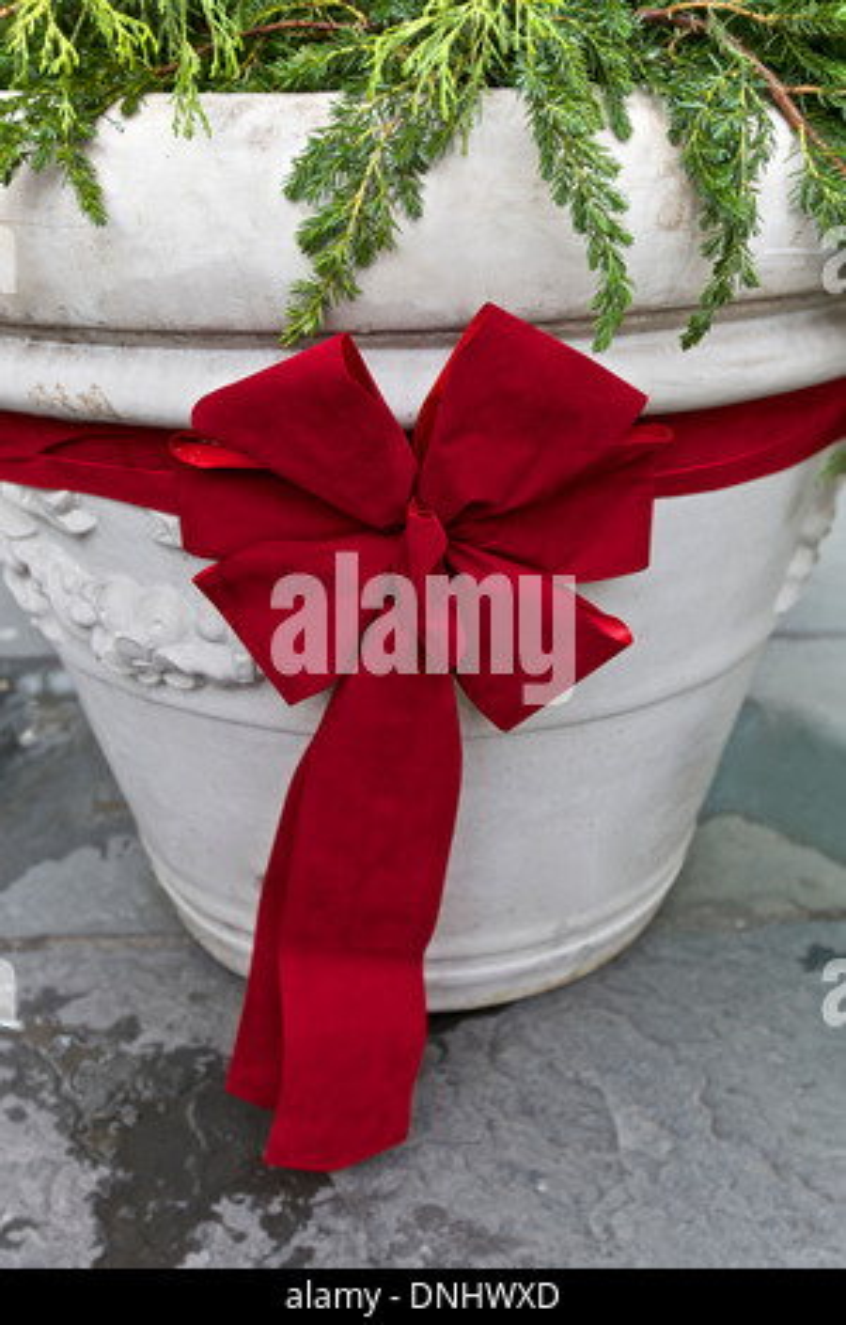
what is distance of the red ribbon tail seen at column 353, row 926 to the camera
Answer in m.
1.177 m
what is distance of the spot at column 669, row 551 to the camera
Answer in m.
1.129 m
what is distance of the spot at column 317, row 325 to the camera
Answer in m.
0.993 m
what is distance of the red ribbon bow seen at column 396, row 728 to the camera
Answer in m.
1.108 m
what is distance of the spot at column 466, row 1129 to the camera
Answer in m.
1.267 m
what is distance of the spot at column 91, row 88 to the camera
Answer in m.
1.002 m
